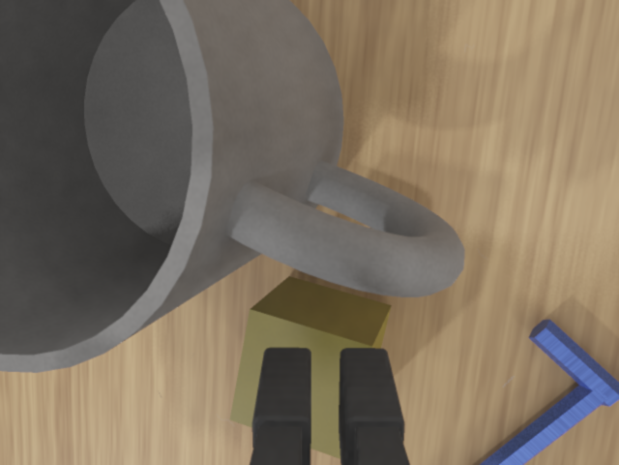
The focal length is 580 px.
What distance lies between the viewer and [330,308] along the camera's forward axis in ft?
0.475

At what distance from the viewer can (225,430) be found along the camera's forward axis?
0.178 meters

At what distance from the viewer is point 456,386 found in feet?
0.509

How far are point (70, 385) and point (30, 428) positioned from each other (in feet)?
0.085

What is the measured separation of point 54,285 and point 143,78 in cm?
6.4

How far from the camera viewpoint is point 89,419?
19.2cm

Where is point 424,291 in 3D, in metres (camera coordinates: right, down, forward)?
(0.018, 0.009, 0.092)

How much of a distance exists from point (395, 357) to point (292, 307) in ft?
0.119

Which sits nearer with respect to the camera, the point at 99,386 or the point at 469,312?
the point at 469,312

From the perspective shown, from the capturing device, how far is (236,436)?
177 mm

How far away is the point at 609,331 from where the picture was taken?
14.2 cm

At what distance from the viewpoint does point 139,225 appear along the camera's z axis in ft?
0.552

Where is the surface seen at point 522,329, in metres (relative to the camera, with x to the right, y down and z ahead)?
(0.054, 0.025, 0.147)

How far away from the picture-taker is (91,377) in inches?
7.43

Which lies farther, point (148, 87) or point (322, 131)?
point (148, 87)

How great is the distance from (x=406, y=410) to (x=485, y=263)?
0.047 m

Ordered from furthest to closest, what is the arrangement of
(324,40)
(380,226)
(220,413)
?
(220,413) > (324,40) > (380,226)
